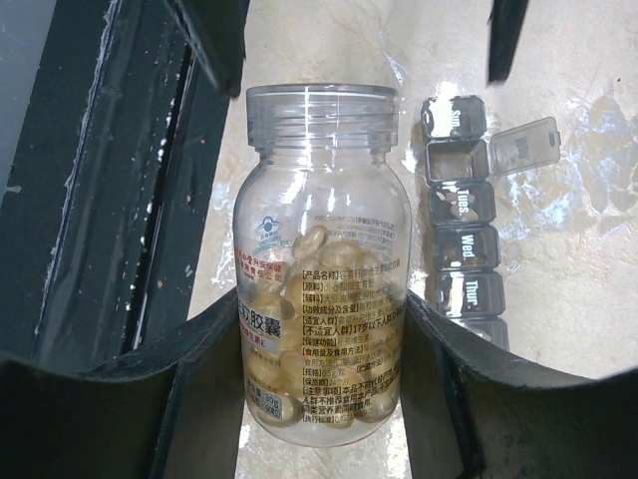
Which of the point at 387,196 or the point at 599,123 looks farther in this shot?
the point at 599,123

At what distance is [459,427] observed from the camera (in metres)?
0.08

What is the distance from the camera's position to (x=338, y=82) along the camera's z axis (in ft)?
0.94

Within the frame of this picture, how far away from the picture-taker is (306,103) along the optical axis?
8.6cm

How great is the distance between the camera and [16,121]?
0.29m

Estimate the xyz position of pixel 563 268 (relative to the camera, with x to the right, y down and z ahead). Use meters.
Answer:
(0.156, 0.015, 0.257)

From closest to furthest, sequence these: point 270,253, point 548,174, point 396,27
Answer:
point 270,253 < point 548,174 < point 396,27

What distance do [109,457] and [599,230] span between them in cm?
29.7

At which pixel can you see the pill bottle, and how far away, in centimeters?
(321, 259), 9.5 centimeters

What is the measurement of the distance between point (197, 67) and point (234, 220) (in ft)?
0.80

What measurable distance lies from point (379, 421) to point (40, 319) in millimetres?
266

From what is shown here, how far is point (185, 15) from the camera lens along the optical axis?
121mm

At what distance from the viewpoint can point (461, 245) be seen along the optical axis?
24.1 cm

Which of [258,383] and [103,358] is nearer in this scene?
[258,383]

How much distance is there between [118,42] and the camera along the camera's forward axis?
0.30 metres

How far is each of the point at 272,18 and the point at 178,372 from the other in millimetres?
298

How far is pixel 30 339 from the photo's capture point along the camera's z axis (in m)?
0.27

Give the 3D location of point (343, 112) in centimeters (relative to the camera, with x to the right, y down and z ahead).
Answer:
(0.4, -3.0, 8.7)
